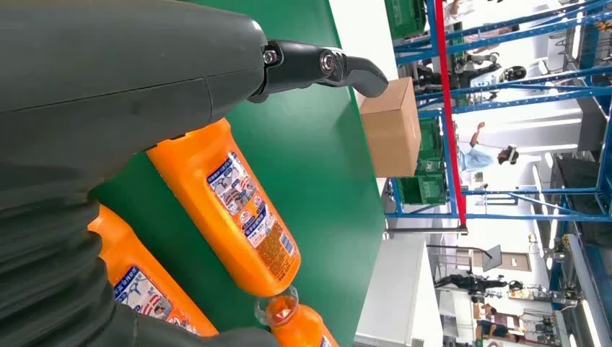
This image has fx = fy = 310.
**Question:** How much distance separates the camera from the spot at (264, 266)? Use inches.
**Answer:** 13.5

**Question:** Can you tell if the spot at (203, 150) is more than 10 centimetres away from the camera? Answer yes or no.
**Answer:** yes

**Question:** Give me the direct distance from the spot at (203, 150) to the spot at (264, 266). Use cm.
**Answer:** 14.3

